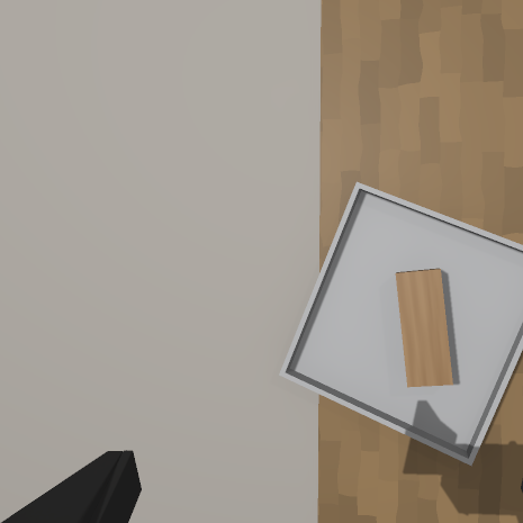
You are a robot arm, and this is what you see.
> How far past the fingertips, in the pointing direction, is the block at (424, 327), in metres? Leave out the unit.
0.192
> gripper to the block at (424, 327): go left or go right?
right
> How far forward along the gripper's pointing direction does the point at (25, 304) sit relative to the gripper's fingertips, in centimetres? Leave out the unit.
27.1
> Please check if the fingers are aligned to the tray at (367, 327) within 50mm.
No.
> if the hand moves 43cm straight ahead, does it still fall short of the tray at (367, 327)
No.
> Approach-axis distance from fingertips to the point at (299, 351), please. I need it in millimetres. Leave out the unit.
216
